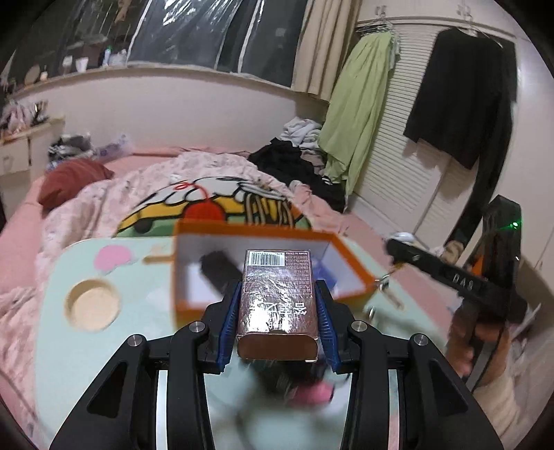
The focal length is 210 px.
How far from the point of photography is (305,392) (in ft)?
0.55

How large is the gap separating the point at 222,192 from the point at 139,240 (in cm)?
17.4

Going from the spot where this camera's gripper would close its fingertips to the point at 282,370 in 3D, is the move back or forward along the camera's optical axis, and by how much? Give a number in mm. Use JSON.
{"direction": "forward", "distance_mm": 54}

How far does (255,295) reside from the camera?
0.10 m

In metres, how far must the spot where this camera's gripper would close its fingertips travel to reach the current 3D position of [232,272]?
0.13

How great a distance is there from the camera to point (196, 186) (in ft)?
1.24

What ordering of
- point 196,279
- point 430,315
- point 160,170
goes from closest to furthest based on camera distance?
1. point 196,279
2. point 430,315
3. point 160,170

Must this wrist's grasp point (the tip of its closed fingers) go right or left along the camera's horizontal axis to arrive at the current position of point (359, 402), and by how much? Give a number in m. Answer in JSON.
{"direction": "right", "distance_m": 0.024}

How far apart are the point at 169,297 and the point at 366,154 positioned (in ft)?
4.12

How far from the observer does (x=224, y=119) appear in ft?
3.99

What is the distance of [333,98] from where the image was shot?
1.13 metres

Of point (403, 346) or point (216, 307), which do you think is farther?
point (216, 307)

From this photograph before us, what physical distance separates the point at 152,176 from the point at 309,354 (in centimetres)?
88.0

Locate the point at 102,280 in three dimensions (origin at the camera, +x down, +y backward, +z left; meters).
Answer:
(0.059, -0.194, 0.213)

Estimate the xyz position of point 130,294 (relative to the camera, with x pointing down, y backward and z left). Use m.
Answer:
(0.072, -0.198, 0.169)

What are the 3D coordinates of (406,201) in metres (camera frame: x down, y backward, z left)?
(-0.163, -0.956, -0.683)

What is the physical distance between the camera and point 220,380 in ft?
0.52

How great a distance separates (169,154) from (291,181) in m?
0.77

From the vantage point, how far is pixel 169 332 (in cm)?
18.2

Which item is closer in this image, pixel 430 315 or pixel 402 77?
pixel 430 315

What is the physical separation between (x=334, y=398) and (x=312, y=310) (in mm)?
158

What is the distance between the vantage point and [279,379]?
0.17m

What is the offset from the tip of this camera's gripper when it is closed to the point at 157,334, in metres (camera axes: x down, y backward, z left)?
(0.069, -0.044, 0.120)

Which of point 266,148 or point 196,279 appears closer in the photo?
point 196,279

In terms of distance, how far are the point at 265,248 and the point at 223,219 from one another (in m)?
0.10

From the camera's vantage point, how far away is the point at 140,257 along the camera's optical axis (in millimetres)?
250

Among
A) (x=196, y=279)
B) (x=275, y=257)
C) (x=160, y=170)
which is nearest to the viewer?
(x=275, y=257)
